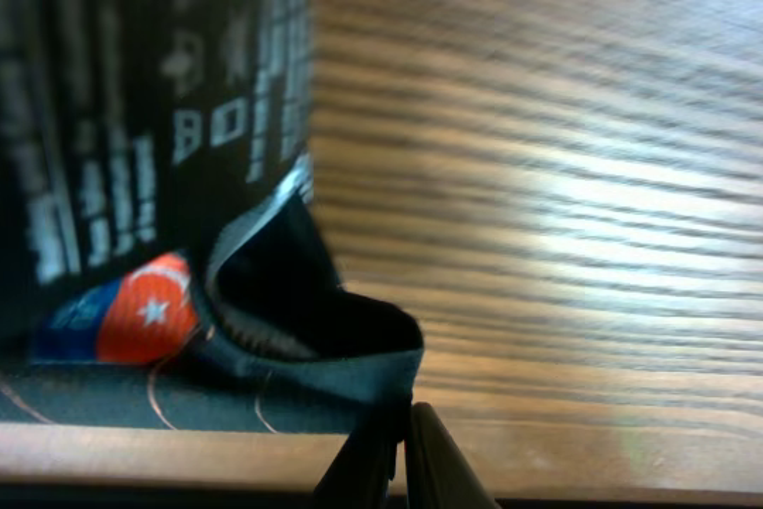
the black care label near <132, 99> sideways correction = Left 2 inches
the black care label near <132, 99> z distance from camera = 3 inches
